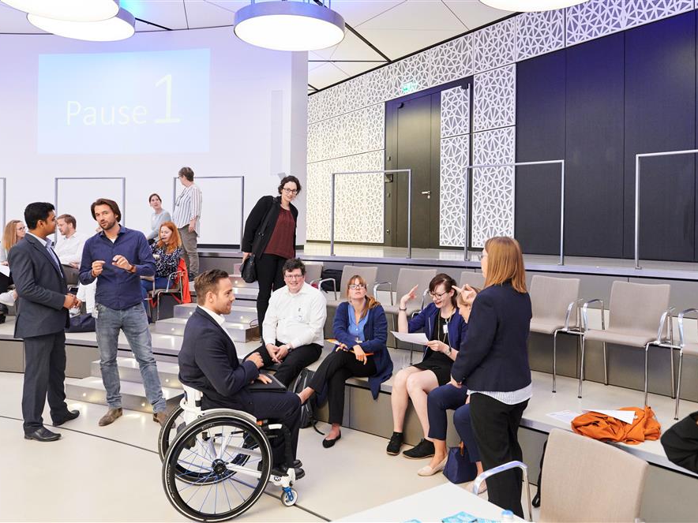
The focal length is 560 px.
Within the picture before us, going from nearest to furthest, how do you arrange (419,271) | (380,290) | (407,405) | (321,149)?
1. (407,405)
2. (419,271)
3. (380,290)
4. (321,149)

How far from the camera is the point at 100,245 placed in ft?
13.8

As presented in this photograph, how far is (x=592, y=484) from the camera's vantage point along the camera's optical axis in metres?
1.88

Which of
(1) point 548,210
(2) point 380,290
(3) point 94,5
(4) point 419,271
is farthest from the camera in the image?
(1) point 548,210

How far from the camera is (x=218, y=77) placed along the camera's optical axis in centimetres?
905

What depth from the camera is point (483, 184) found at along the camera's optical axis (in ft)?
29.8

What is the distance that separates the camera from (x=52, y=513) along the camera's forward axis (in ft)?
9.68

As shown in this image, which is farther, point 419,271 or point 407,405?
point 419,271

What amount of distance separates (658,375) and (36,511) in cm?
415

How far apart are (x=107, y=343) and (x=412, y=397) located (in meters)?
2.36

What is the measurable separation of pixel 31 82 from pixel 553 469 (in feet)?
33.4

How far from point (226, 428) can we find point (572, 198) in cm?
636

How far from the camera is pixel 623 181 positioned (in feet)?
24.2

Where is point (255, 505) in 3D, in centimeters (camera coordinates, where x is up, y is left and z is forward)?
(-135, 52, 311)

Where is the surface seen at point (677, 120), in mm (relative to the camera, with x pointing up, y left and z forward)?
(1713, -3976, 6849)

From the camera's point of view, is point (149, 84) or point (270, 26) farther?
point (149, 84)

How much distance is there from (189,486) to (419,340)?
169 centimetres

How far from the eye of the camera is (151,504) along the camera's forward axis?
3.09m

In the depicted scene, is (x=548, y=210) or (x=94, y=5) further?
(x=548, y=210)

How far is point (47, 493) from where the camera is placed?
320cm

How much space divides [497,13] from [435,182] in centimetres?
293

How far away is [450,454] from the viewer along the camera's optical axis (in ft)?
11.2

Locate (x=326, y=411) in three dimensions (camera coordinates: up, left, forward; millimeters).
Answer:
(-1200, 181, 4499)
